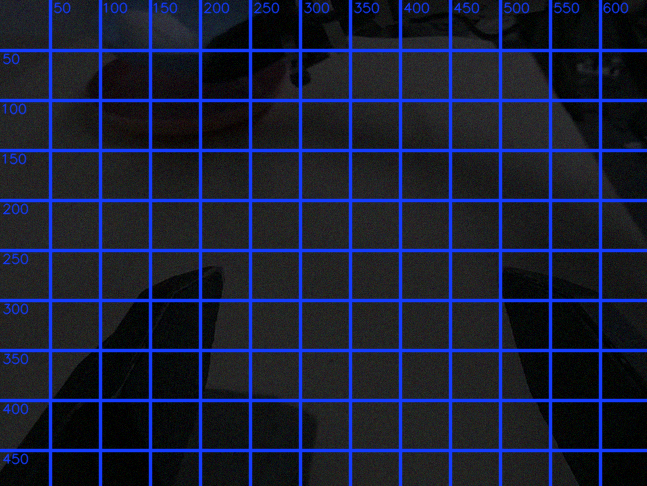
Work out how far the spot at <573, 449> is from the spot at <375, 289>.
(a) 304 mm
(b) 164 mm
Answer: (b) 164 mm
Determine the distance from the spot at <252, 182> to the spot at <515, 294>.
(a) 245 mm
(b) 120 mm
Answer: (a) 245 mm
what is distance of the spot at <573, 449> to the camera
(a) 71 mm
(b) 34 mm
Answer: (a) 71 mm
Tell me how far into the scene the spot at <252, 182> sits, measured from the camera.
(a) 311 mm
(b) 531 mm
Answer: (a) 311 mm
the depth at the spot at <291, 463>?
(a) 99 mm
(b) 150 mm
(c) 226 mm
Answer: (b) 150 mm
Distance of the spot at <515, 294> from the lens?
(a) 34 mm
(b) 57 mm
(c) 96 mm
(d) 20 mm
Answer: (c) 96 mm
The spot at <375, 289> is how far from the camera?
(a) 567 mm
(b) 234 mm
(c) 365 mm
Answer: (b) 234 mm
